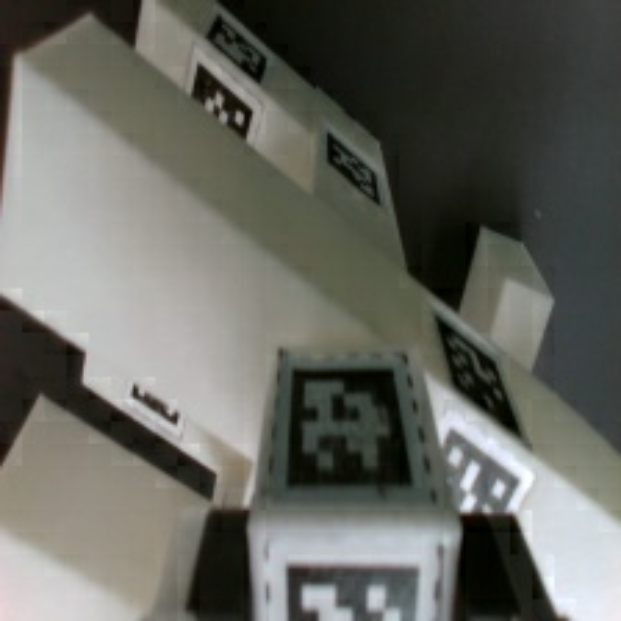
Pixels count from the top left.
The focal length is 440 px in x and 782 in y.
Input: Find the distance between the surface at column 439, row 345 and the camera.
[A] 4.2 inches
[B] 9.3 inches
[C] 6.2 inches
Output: [A] 4.2 inches
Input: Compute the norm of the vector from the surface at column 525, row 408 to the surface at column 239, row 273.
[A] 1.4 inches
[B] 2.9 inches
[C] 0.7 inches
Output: [B] 2.9 inches
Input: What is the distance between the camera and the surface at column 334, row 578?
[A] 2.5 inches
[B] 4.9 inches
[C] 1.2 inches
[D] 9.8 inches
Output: [A] 2.5 inches
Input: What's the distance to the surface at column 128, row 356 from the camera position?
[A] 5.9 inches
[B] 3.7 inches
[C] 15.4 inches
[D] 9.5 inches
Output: [B] 3.7 inches
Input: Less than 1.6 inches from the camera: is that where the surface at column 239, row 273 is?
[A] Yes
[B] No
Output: [B] No
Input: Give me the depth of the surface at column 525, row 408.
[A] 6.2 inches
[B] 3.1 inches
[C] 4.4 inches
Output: [C] 4.4 inches
